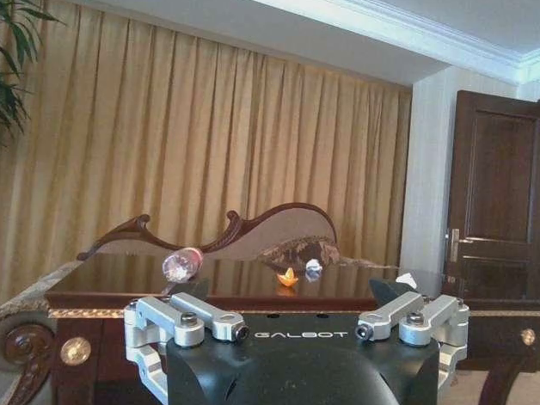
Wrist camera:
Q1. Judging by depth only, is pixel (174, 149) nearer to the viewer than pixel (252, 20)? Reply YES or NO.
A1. NO.

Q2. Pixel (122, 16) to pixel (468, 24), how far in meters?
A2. 2.56 m.

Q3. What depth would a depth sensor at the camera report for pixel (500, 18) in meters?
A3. 2.34 m.

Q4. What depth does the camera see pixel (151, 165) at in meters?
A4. 2.61 m.

